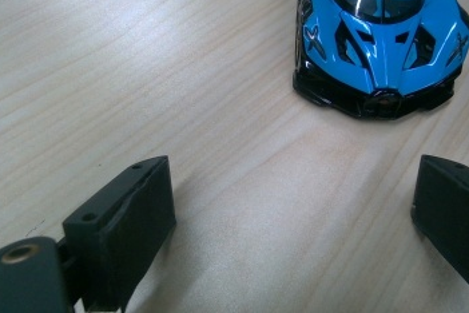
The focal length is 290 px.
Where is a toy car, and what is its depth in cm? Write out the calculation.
Pixel: (384, 42)
Edges: (295, 55), (465, 55)
Size in the image = 465 − 295 = 170 px
Physical size ≈ 6.4 cm
Depth = focal length × physical size / size in the image = 290 × 6.4 / 170 = 10.9 cm
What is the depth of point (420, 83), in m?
0.109
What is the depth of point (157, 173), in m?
0.079
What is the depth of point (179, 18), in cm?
15.1
